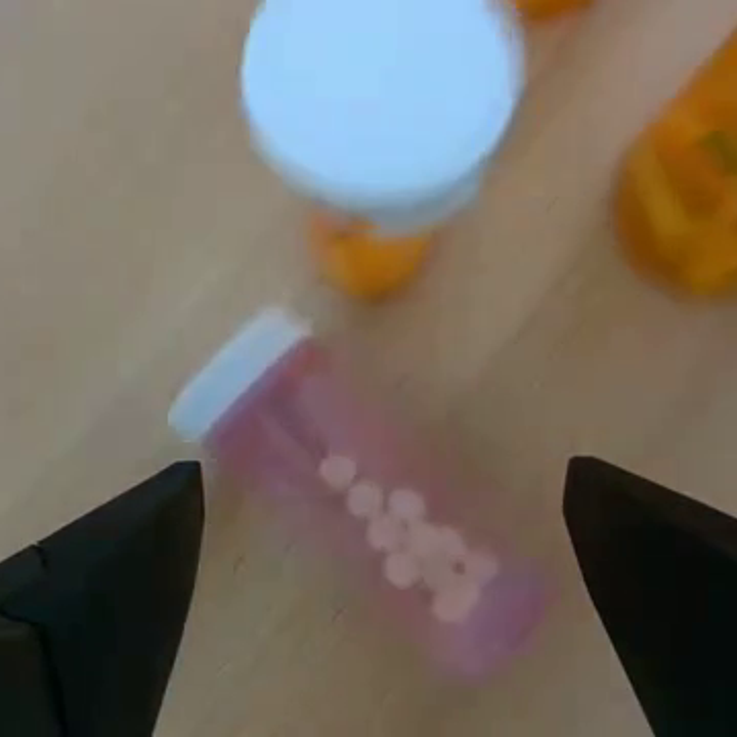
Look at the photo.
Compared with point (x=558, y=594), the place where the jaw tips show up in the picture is higher.
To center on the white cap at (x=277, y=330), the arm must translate left.
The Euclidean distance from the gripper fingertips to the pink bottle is 0.010m.
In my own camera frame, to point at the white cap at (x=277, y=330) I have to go up.
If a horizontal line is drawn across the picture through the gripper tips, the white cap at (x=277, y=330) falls above it.
